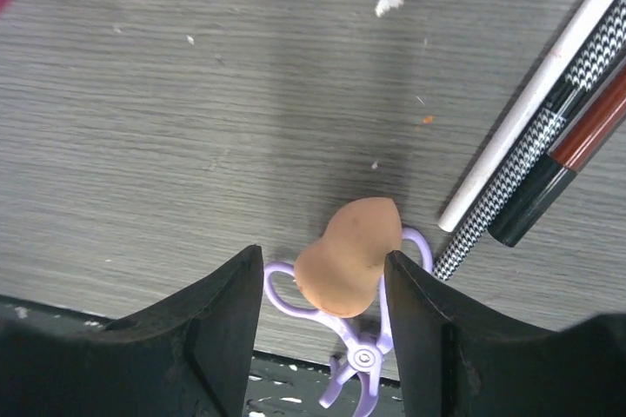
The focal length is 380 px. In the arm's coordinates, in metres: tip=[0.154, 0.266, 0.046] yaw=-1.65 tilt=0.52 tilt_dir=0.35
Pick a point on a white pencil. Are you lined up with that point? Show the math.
White pencil: pixel (579, 23)
Spot straight below the gripper: (327, 248)
Gap right in the image: about 0.083 m
Gap up in the image: about 0.086 m
Image right, in the arm's axes = (cos(yaw), sin(yaw)) = (cos(-1.65), sin(-1.65)) = (-0.079, -0.997)
Image up, in the arm's axes = (-sin(yaw), cos(yaw)) = (0.997, -0.079)
Move = gap right * image right + gap up * image up = 0.083 * (-0.079, -0.997) + 0.086 * (0.997, -0.079) = (0.079, -0.090) m
Target = tip + move = (0.154, 0.266) + (0.079, -0.090) = (0.233, 0.176) m
Distance to move = sqrt(0.079^2 + (-0.090)^2) = 0.120 m
Lined up (within 0.02 m)? 0.120 >= 0.02, so no
